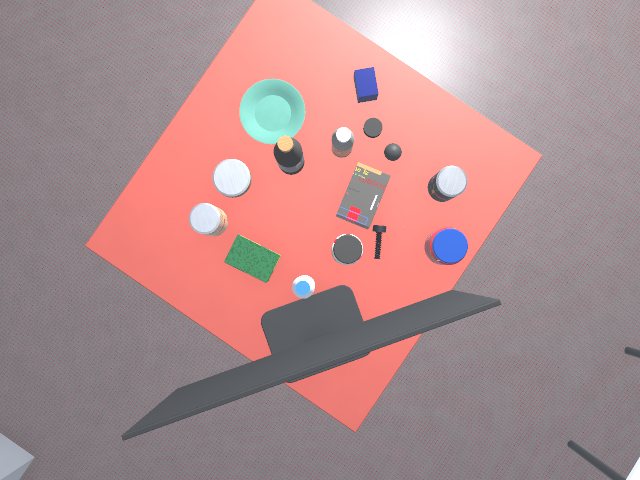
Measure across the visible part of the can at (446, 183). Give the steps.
Physical span ≈ 6.5 cm
Edge pixels: (436, 173), (458, 195)
Apparent span = √((458 - 436)² + (195 - 173)²) = 31 px
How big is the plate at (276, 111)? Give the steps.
Physical span ≈ 14.7 cm
Edge pixels: (239, 111), (304, 111)
Apparent span = 304 - 239 = 65 px
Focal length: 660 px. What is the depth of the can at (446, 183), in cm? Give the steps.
Distance = focal length · physical span / apparent span = 660 · 6.5 / 31 = 138.4 cm
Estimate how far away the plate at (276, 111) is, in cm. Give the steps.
Distance = focal length · physical span / apparent span = 660 · 14.7 / 65 = 149.3 cm
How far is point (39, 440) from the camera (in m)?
2.289
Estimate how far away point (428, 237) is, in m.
1.468
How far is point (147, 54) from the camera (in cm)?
233.4
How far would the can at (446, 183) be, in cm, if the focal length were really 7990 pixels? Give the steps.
Distance = focal length · physical span / apparent span = 7990 · 6.5 / 31 = 1675.3 cm
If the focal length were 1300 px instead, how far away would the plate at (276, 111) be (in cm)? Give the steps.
Distance = focal length · physical span / apparent span = 1300 · 14.7 / 65 = 294.0 cm
